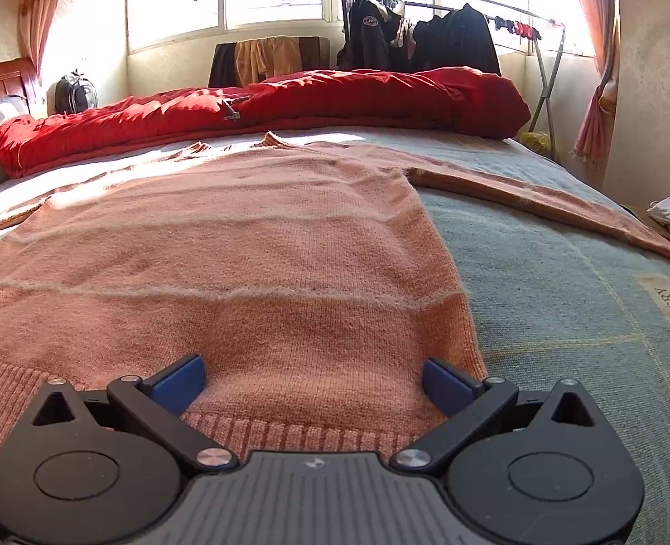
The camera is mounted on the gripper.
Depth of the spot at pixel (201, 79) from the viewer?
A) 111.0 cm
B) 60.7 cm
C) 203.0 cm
C) 203.0 cm
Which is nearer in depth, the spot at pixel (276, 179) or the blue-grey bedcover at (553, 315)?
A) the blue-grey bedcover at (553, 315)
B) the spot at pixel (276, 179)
A) the blue-grey bedcover at (553, 315)
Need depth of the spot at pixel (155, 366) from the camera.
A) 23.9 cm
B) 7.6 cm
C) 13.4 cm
C) 13.4 cm
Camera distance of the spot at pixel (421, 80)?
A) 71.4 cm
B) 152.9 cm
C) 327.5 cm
A) 71.4 cm
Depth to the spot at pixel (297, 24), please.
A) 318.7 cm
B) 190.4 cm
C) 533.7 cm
B) 190.4 cm
